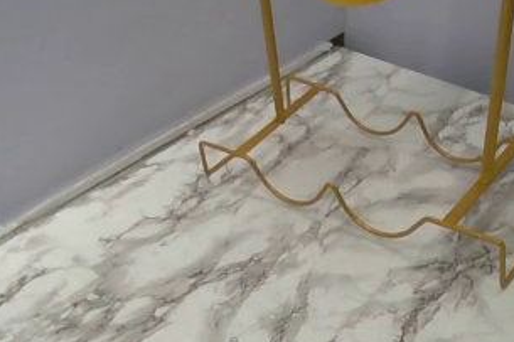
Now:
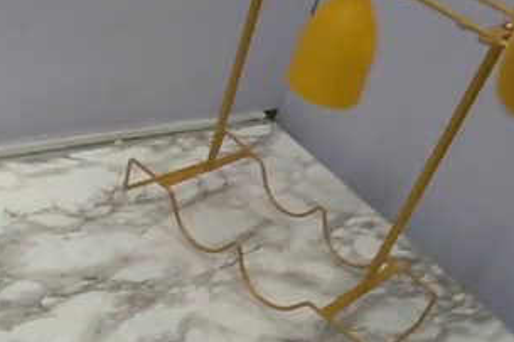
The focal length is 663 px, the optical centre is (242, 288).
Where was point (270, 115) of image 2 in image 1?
[337, 42]
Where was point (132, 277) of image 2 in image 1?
[236, 258]
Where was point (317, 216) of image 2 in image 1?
[413, 124]
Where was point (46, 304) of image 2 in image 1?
[159, 314]
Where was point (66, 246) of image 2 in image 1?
[165, 252]
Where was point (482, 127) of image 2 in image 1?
out of view
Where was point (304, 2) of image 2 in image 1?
out of view
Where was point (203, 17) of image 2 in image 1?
out of view
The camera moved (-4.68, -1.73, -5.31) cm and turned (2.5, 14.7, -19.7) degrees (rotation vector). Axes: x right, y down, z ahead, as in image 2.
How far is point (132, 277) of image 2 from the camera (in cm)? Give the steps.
In image 1: (236, 258)
Lens distortion: small
With the camera's turn undone = (236, 258) rotated by (-2.5, -14.7, 19.7) degrees = (71, 256)
Shift in x = 71 − 132 = -61 px
Pixels from centre = 71 − 242 = -171 px
Depth = (focal length × move right − pixels from centre × move ahead) / shift = (663 × (-4.68) − (-171) × (-5.31)) / (-61) = (-3102.84 − 908.01) / (-61) = -4010.85 / (-61) = 65.8 cm
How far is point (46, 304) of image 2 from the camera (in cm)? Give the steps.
In image 1: (159, 314)
Lens distortion: small
With the camera's turn undone = (159, 314) rotated by (-2.5, -14.7, 19.7) degrees = (-30, 283)
Shift in x = -30 − 46 = -76 px
Pixels from centre = -30 − 242 = -272 px
Depth = (focal length × move right − pixels from centre × move ahead) / shift = (663 × (-4.68) − (-272) × (-5.31)) / (-76) = (-3102.84 − 1444.32) / (-76) = -4547.16 / (-76) = 59.8 cm
